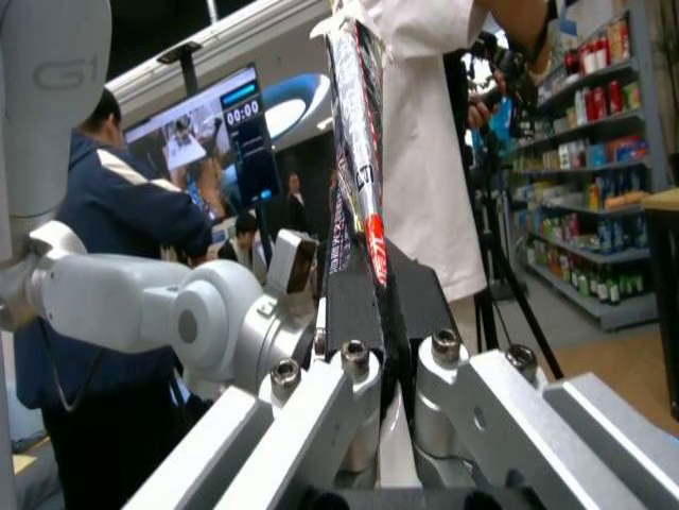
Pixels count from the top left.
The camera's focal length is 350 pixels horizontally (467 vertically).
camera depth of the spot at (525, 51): 59 centimeters.
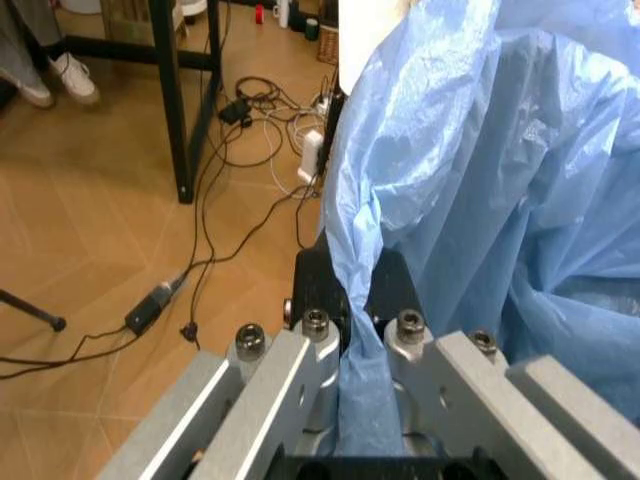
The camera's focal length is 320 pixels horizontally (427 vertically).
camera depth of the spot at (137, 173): 136 centimeters.
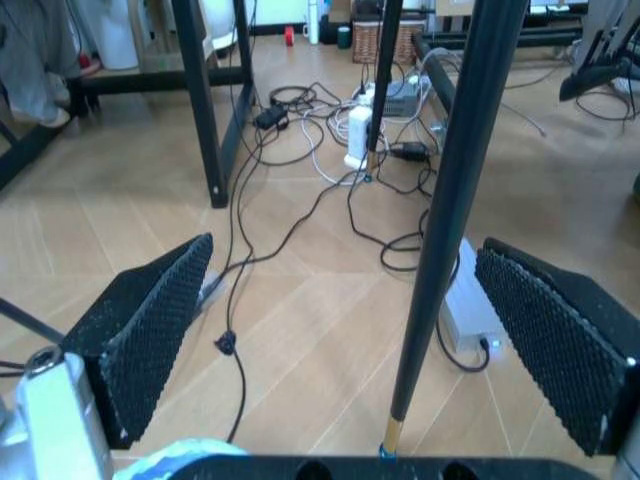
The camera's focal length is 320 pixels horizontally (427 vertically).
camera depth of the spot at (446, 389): 70 centimeters.
